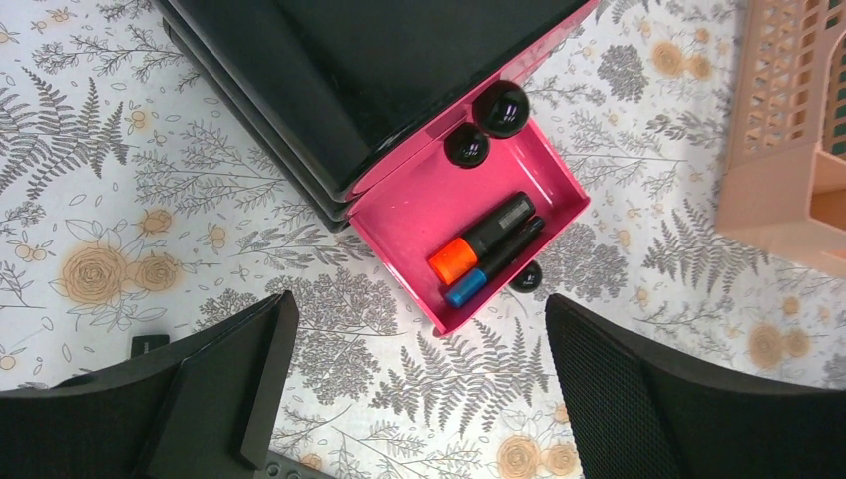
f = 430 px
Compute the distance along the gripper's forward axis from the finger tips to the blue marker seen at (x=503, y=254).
13.6 centimetres

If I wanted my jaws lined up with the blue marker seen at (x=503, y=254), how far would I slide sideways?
right by 6.5 centimetres

